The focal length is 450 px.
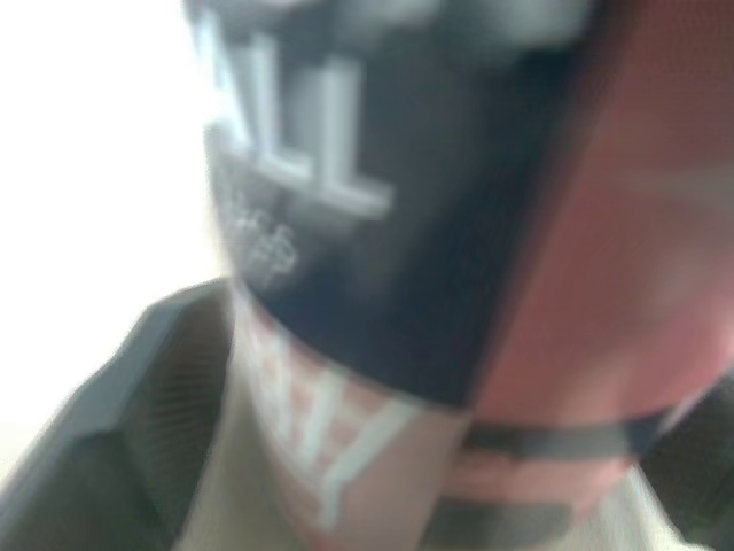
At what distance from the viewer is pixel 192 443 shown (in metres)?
0.065

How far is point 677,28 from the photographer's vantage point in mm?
30

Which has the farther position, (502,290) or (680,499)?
(680,499)

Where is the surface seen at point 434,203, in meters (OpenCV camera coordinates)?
(0.006, -0.006, 0.039)

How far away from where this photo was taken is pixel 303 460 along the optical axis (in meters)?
0.065

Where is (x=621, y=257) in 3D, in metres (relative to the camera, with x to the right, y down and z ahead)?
(0.022, -0.001, 0.039)

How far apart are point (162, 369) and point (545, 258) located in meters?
0.051

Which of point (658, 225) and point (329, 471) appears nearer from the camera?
point (658, 225)

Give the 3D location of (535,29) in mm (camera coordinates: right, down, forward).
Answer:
(12, -18, 33)

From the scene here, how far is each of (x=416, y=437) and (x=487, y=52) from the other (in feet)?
0.135

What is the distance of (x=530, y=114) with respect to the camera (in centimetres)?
3.4

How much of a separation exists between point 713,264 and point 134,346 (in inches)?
2.74

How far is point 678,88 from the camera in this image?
33 millimetres

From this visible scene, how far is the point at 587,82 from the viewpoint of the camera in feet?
0.109

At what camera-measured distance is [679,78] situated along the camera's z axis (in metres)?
0.032

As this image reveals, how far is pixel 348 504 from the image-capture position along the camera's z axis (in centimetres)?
6.2

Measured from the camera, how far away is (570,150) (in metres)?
0.035

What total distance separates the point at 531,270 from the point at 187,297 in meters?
0.054

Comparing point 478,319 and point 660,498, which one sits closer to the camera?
point 478,319

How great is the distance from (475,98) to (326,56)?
13mm

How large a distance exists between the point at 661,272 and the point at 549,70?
2.2 cm
